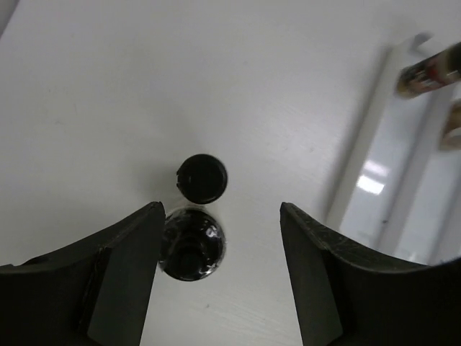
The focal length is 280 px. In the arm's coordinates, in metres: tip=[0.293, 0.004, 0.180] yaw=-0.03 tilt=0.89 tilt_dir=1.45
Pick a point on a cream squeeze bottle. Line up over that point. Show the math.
Cream squeeze bottle: pixel (191, 246)
Spot straight below the gripper: (214, 196)
Offset right in the picture ≈ -0.019 m
Offset up in the picture ≈ -0.033 m
Picture right, in the arm's axes = (cos(yaw), sin(yaw)) = (cos(-0.03), sin(-0.03)) = (1.000, -0.030)
Picture up, in the arm's axes = (-sin(yaw), cos(yaw)) = (0.030, 1.000)
Move = offset right * picture right + offset up * picture up = -0.019 * (1.000, -0.030) + (-0.033) * (0.030, 1.000) = (-0.020, -0.032) m
Goal = tip + move = (0.293, 0.004) + (-0.020, -0.032) = (0.273, -0.028) m
Length of the move = sqrt((-0.020)^2 + (-0.032)^2) = 0.038 m
Lined up before moving (within 0.02 m)? 0.038 >= 0.02, so no
